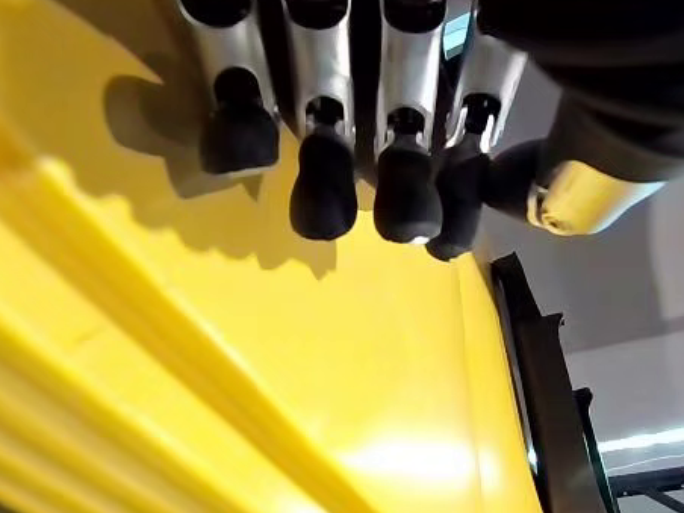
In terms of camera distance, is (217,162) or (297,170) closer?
(217,162)

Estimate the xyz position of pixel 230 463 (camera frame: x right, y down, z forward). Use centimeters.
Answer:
(-2.3, 4.4, 10.2)

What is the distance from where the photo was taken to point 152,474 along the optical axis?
0.09 metres

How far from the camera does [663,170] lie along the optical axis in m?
0.09

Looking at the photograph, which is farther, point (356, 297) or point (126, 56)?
point (356, 297)

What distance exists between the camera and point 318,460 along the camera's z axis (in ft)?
0.40

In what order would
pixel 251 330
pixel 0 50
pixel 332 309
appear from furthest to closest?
pixel 332 309
pixel 251 330
pixel 0 50

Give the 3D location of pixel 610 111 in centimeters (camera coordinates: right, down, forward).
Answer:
(4.1, -2.2, 7.1)

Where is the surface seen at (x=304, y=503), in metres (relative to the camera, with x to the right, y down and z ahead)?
(-0.009, 0.061, 0.119)

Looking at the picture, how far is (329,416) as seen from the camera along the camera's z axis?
12.7cm

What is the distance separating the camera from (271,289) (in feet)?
0.39

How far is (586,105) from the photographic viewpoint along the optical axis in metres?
0.07

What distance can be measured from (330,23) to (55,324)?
0.07 metres

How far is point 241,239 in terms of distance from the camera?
0.11 meters

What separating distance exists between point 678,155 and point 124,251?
0.307ft

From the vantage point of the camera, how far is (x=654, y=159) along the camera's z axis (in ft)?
0.27

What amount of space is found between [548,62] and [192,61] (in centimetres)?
8.6

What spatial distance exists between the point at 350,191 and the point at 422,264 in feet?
0.44

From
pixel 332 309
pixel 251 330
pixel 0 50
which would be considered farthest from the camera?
pixel 332 309

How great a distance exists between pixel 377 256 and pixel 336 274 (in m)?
0.04

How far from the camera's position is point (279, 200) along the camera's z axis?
13.5cm

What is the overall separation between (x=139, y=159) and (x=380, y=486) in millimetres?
111
